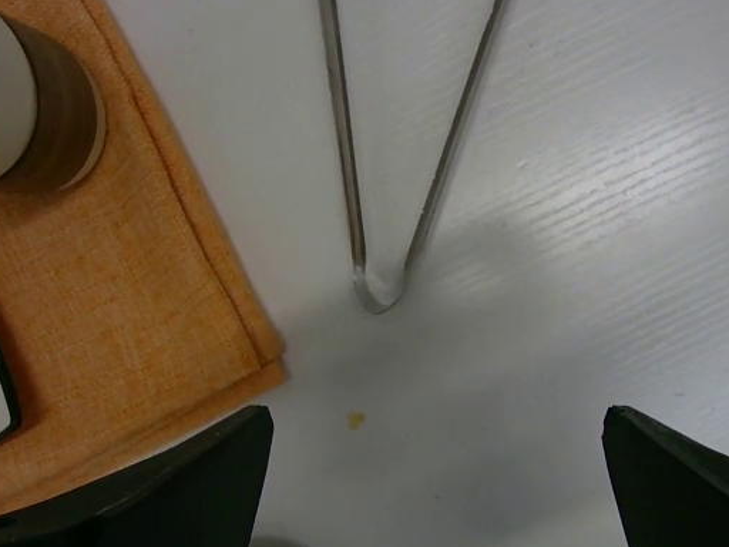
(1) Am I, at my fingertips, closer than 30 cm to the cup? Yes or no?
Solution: yes
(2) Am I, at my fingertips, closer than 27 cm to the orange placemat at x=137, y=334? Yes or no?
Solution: yes
